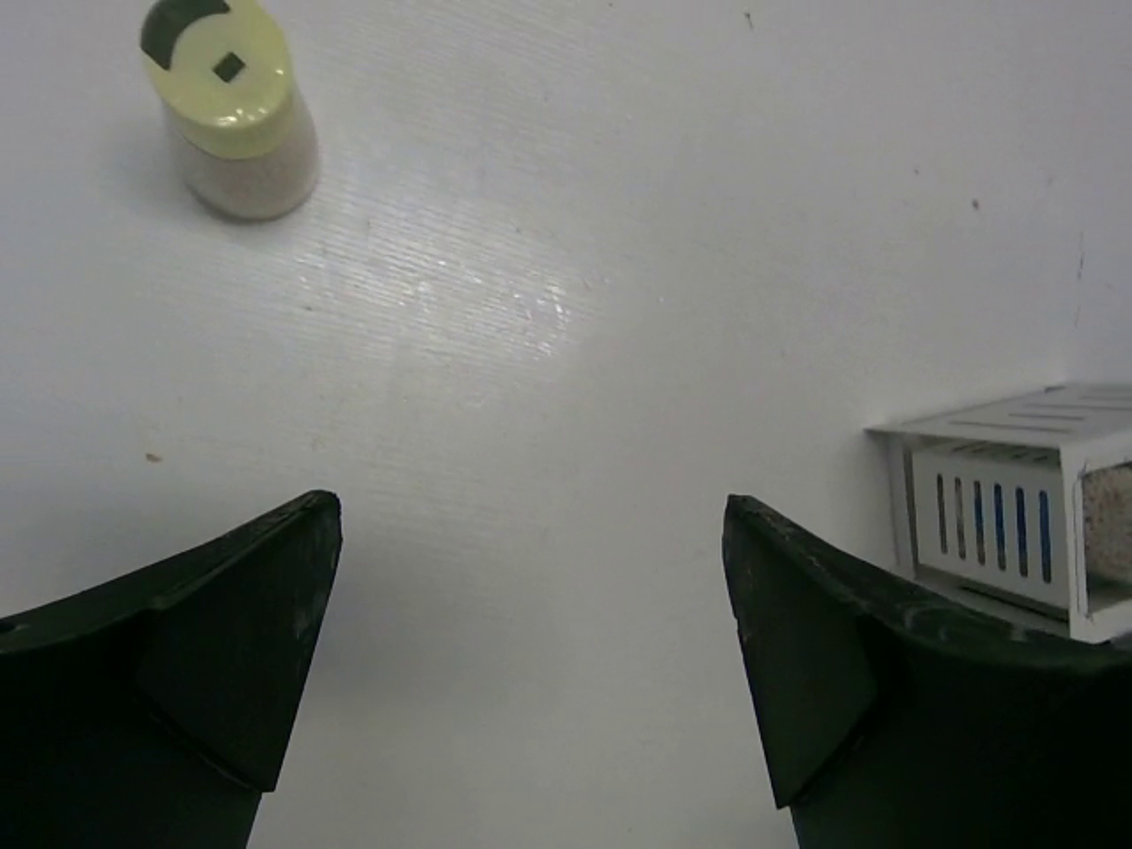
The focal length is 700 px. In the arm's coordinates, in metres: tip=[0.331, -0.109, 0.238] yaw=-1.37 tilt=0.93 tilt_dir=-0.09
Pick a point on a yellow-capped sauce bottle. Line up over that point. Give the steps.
Yellow-capped sauce bottle: at (218, 57)
Where the gripper would land: (391, 458)
Error right in the picture ≈ -0.072 m
Error up in the picture ≈ 0.141 m
Picture right, in the arm's axes = (cos(yaw), sin(yaw)) = (cos(-1.37), sin(-1.37)) = (0.199, -0.980)
Picture up, in the arm's axes = (-sin(yaw), cos(yaw)) = (0.980, 0.199)
Move = error right × picture right + error up × picture up = -0.072 × (0.199, -0.980) + 0.141 × (0.980, 0.199) = (0.124, 0.099) m
Goal = tip + move = (0.331, -0.109) + (0.124, 0.099) = (0.455, -0.010) m
Distance to move = √(0.124² + 0.099²) = 0.159 m
Lined up before moving (within 0.02 m)? 0.159 ≥ 0.02, so no
